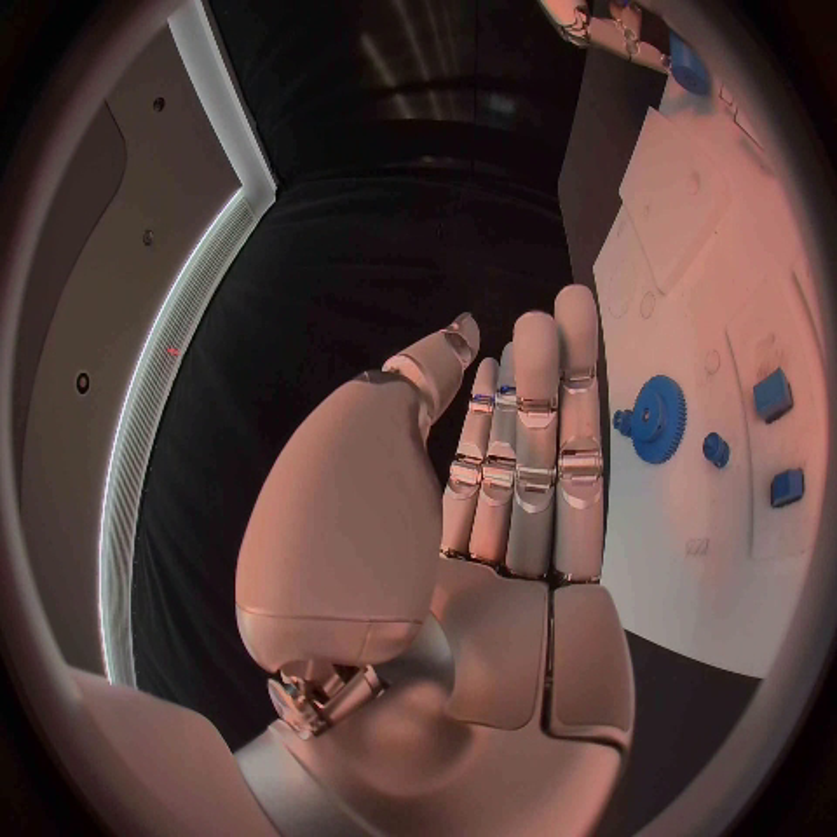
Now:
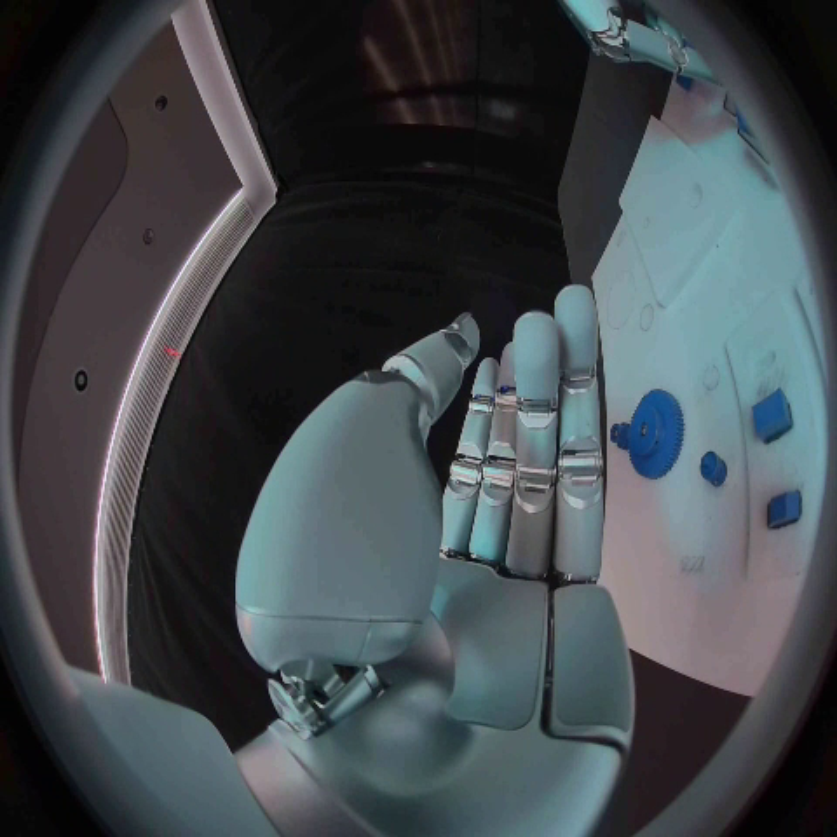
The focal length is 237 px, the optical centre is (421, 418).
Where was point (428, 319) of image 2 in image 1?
[427, 315]
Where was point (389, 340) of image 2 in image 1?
[389, 337]
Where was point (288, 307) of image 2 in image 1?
[289, 305]
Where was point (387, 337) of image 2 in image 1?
[387, 333]
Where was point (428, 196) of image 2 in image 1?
[427, 191]
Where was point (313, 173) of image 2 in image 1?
[311, 170]
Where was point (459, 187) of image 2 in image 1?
[459, 181]
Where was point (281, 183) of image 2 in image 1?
[280, 182]
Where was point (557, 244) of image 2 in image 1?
[557, 237]
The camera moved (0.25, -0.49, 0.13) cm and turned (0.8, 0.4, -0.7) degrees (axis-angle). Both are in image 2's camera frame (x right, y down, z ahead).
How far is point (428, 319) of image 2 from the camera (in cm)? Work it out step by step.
Match in image 1: (427, 315)
Lens distortion: too large to triangulate
Depth by eye ≈ 85.4 cm
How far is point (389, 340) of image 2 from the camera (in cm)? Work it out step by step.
Match in image 1: (389, 337)
Lens distortion: too large to triangulate
Depth by eye ≈ 82.9 cm
